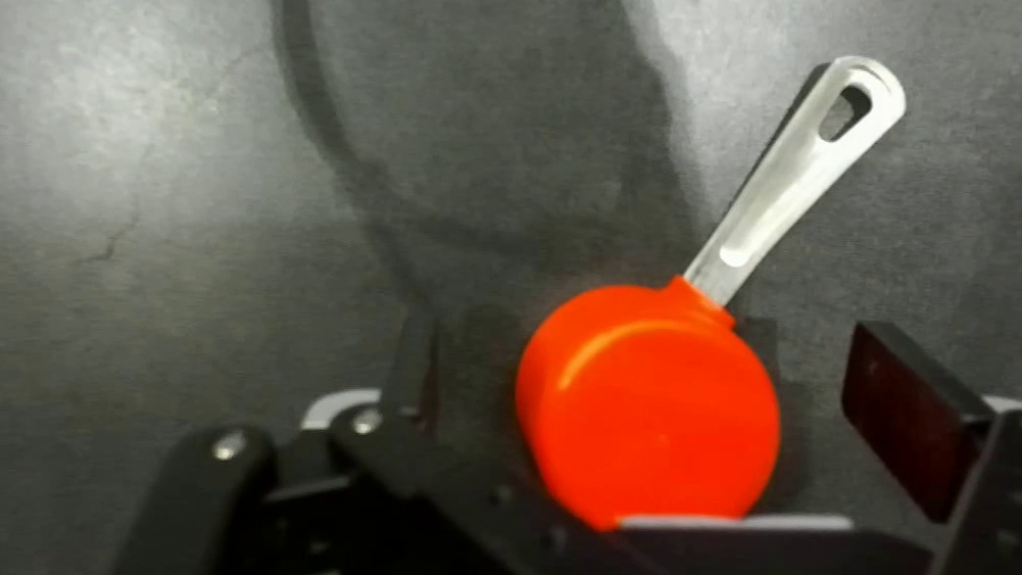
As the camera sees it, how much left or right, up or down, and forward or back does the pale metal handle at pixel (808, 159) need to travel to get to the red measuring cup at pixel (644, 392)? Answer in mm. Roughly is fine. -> 46 mm left, 51 mm down, 33 mm back
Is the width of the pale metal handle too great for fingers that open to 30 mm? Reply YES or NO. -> NO
